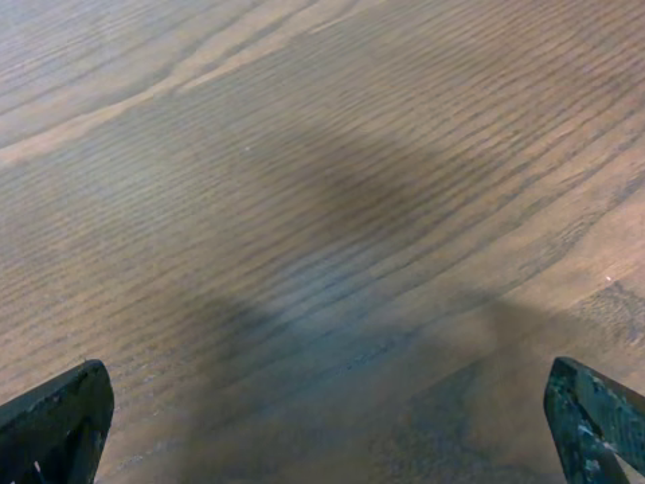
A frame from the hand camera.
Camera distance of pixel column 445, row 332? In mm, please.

About 145mm

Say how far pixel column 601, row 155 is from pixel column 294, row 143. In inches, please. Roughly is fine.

About 5in

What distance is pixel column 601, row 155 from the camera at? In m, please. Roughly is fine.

About 0.17m

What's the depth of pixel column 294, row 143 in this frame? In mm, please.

About 195mm

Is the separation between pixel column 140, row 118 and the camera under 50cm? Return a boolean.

True

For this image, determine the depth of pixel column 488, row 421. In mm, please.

About 130mm

